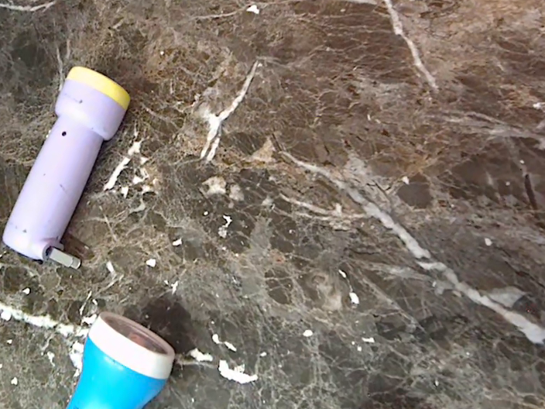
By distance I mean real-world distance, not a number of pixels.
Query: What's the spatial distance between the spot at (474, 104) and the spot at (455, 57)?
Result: roughly 29mm
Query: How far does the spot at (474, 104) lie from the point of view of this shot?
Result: roughly 304mm
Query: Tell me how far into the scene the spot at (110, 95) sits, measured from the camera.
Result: roughly 321mm
